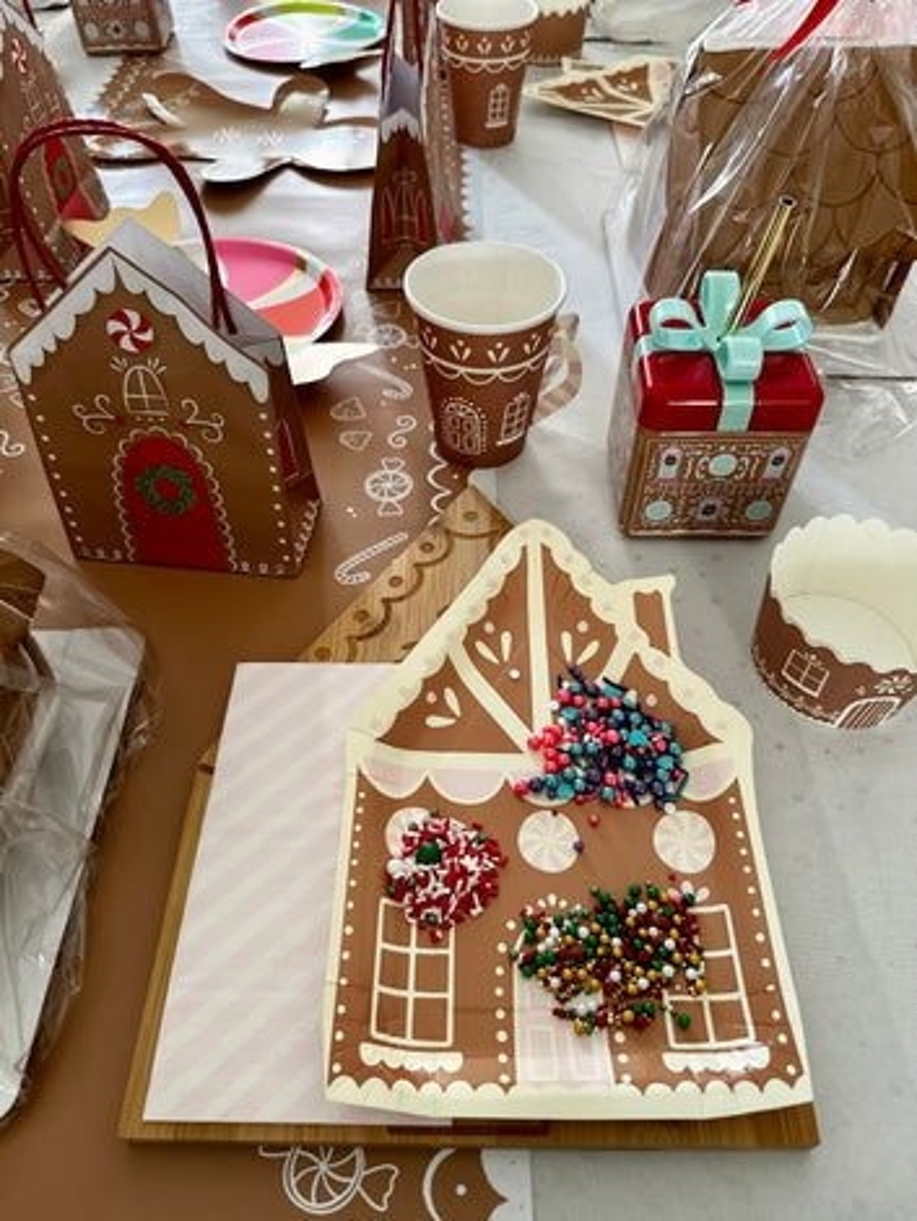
Can you tell how far the teal ribbon bow on box located at (726, 346) is from the camera? [cm] Leave out the unit. 60.7
Check if the gingerbread house shaped paper plate is closer to camera than the wooden serving board. Yes or no? yes
Which sits further from the lens, the surface at (541, 983) or the gingerbread print treat cup located at (484, 344)? gingerbread print treat cup located at (484, 344)
the depth at the red gift box located at (700, 442)? [cm] Leave out the unit. 61.9
